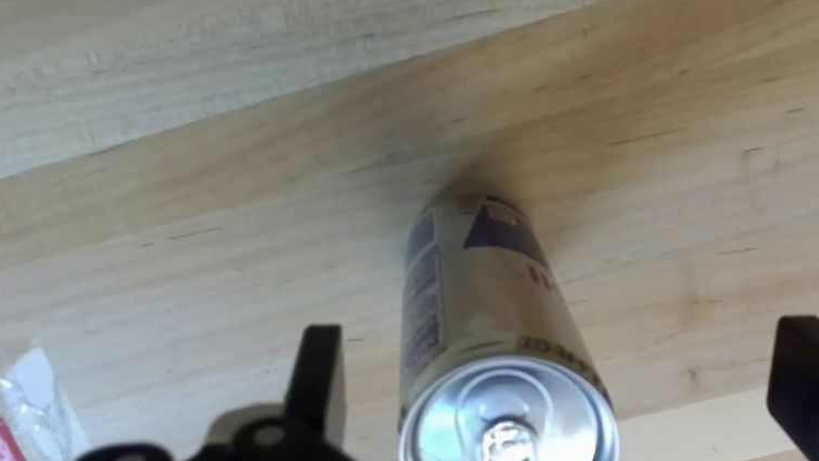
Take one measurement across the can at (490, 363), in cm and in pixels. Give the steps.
Physical size: about 5.0 cm
Edges: (401, 362), (593, 366)
Apparent size = sqrt((593 - 401)^2 + (366 - 362)^2) = 192 px
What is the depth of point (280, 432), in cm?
11.2
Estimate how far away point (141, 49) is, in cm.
28.7
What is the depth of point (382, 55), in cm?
28.7
